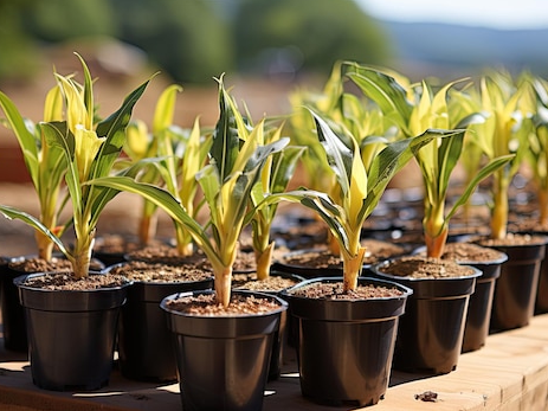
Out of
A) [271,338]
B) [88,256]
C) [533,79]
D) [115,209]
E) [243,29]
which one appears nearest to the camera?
[271,338]

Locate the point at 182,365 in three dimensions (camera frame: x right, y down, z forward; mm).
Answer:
(-159, 279, 1463)

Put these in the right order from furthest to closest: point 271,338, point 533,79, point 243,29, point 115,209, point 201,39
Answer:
point 243,29 > point 201,39 > point 115,209 > point 533,79 > point 271,338

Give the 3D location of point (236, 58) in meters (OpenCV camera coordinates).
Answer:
(-3.09, -11.98, 68.26)

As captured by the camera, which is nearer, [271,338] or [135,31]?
[271,338]

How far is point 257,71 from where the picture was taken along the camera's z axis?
73.6m

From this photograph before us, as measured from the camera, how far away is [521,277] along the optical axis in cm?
231

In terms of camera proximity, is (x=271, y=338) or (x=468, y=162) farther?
(x=468, y=162)

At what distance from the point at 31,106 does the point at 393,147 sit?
2821 cm

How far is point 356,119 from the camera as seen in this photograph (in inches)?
92.9

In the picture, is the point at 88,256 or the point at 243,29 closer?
the point at 88,256

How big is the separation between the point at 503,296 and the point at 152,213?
3.40ft

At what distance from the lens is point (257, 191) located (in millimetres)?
1689

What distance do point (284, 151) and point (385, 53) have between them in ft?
208

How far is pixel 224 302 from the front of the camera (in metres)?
1.52

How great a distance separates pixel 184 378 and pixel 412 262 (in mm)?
725

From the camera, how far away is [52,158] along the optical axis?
1.98 m

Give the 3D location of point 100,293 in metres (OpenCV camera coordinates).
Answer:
(-0.34, 0.17, 1.64)

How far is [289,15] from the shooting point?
66.4 m

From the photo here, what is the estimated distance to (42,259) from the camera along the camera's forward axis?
82.3 inches

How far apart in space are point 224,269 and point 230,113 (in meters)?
0.29

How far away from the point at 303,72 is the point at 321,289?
63.1 m

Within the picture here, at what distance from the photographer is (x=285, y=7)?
2801 inches
